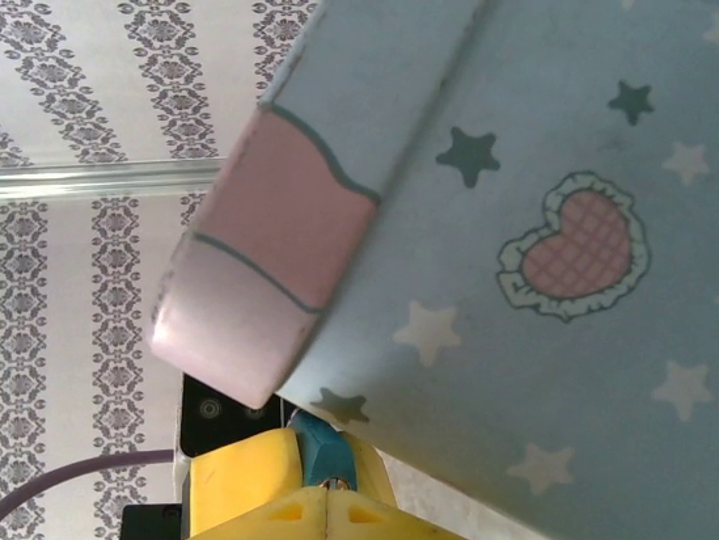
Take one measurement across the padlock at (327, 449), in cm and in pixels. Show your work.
Actual size ≈ 1.1 cm
Edges: (303, 456), (349, 443)
Apparent size = √((349 - 303)² + (456 - 443)²) = 48 px
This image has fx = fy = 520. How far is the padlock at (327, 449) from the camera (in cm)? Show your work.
Depth = focal length · actual size / apparent size = 520 · 1.1 / 48 = 11.9 cm
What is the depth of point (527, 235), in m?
0.07
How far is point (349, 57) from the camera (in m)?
0.07
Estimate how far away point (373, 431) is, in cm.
8.4
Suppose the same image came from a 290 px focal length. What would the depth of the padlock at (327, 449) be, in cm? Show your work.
Depth = focal length · actual size / apparent size = 290 · 1.1 / 48 = 6.6 cm
